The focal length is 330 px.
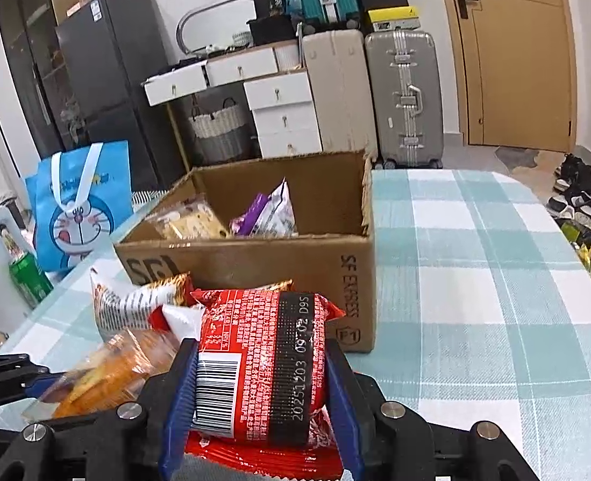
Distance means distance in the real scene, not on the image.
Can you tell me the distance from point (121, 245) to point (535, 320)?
33.3cm

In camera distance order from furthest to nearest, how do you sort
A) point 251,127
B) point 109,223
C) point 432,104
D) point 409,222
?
point 251,127 > point 432,104 > point 109,223 > point 409,222

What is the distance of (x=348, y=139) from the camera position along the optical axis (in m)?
1.909

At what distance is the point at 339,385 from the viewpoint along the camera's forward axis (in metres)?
0.089

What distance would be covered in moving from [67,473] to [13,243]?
0.704 m

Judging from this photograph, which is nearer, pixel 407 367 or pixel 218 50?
pixel 407 367

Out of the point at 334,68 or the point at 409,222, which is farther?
the point at 334,68

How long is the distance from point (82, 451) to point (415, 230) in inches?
13.90

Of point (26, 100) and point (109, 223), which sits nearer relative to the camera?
point (109, 223)

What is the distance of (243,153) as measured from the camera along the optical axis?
2.183 m

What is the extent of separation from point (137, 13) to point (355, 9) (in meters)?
1.645

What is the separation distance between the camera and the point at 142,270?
0.744 ft

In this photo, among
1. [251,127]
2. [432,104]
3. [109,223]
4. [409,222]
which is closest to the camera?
[409,222]

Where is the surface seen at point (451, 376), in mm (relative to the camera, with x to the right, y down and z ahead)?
(109, 89, 193)

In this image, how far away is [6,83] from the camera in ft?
6.583

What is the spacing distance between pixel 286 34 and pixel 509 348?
2.000 metres

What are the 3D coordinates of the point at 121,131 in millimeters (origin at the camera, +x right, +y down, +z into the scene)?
(-1266, -838, 2115)

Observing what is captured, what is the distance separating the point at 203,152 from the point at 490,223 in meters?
2.094

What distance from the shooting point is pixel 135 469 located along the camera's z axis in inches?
2.12

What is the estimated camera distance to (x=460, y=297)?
25.4 cm

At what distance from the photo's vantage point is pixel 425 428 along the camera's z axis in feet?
0.221

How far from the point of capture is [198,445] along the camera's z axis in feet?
0.314

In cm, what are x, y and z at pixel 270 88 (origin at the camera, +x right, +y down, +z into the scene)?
(-13.0, -90.3, 180.6)
